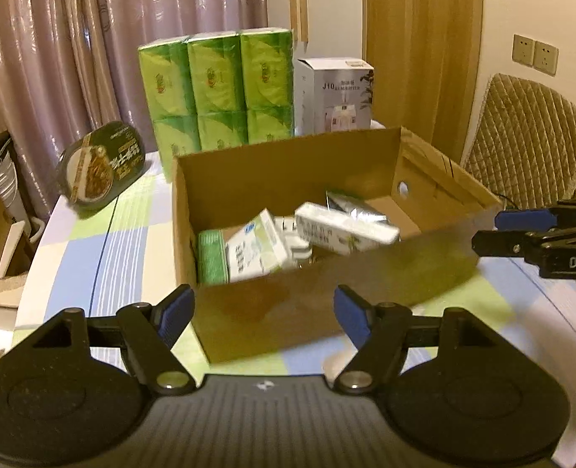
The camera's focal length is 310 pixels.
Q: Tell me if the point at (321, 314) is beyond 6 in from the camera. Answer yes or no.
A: yes
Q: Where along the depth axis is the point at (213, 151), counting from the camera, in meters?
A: 0.365 m
